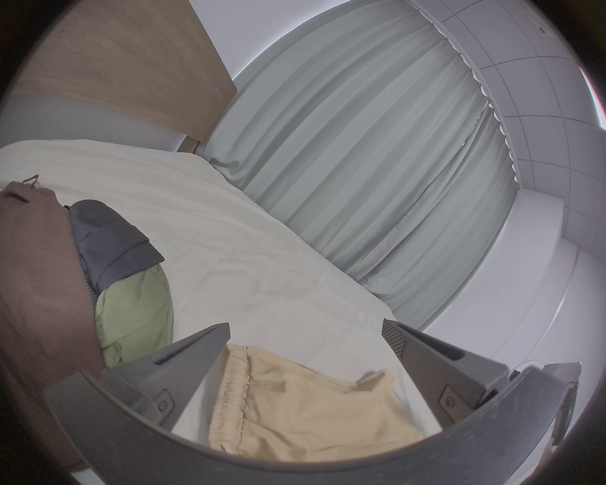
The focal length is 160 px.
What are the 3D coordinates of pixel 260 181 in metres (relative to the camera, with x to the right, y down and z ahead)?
(-0.263, -0.384, 0.971)

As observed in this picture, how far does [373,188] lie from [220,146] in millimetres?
999

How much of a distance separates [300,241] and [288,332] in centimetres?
75.2

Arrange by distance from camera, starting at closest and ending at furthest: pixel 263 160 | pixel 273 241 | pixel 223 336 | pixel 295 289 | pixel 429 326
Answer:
pixel 223 336 → pixel 295 289 → pixel 273 241 → pixel 263 160 → pixel 429 326

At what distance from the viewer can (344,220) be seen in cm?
109.8

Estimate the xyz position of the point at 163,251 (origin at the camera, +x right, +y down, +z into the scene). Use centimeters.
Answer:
(-23.1, 1.4, 22.0)

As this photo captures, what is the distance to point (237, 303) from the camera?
268mm

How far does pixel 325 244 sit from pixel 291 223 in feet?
0.923

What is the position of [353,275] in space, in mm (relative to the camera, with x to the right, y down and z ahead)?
(401, 257, 1260)

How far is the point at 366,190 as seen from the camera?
104.0 centimetres

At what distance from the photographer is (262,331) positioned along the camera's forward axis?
0.256 metres

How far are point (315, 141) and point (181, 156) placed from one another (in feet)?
2.459

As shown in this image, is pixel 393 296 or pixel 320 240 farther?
pixel 393 296

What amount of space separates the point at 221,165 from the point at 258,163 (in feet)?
0.731

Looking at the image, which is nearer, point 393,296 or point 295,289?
point 295,289

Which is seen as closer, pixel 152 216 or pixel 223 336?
pixel 223 336

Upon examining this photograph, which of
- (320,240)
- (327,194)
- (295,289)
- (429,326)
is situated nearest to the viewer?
(295,289)

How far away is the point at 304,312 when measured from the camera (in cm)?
40.0

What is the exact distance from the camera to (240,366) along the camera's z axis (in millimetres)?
150

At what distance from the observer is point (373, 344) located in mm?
509

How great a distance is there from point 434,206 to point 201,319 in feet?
5.036

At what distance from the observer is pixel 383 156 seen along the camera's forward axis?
956 millimetres

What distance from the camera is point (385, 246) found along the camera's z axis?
116.8 centimetres
